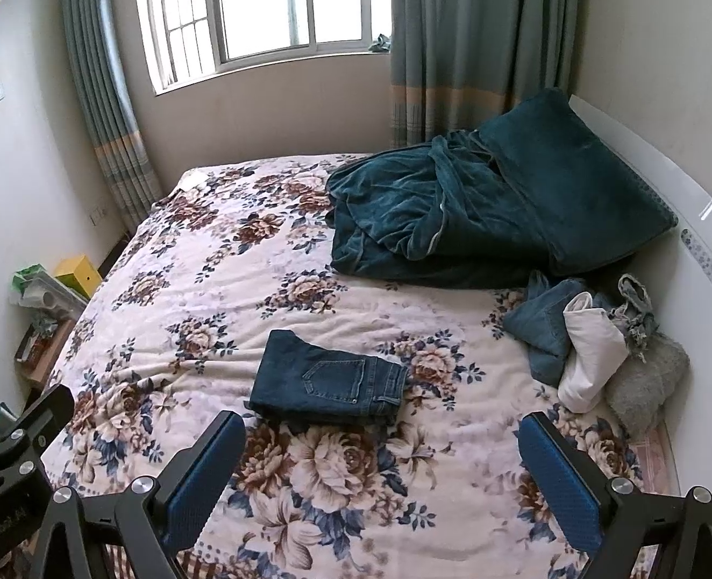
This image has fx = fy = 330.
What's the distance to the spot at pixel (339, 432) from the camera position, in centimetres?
62.4 cm
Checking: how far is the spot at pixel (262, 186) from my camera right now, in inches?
53.0 in
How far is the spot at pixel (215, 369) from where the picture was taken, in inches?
28.9 in
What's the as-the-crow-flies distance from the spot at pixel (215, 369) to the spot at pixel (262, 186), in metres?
0.882 m
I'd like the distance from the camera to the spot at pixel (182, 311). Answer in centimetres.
88.1 cm
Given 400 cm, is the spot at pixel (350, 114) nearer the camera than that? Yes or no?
Yes
